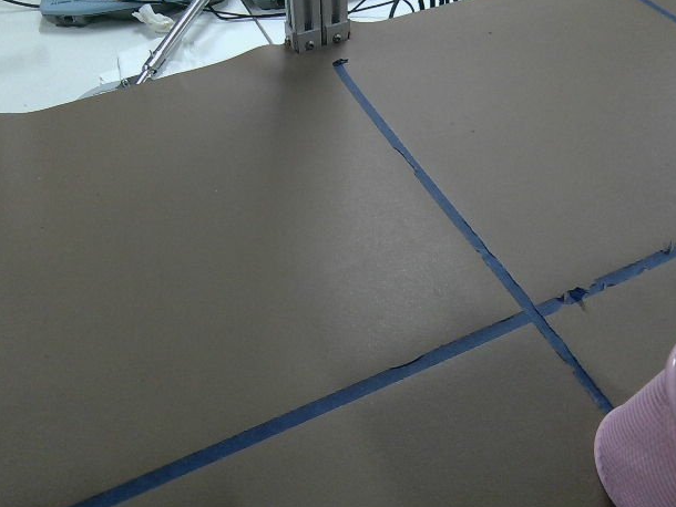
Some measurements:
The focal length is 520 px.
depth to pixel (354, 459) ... 311 millimetres.
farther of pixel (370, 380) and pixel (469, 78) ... Pixel (469, 78).
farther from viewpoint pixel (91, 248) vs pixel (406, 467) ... Pixel (91, 248).
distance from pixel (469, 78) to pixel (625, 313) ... 293 millimetres.
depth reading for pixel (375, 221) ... 425 millimetres.
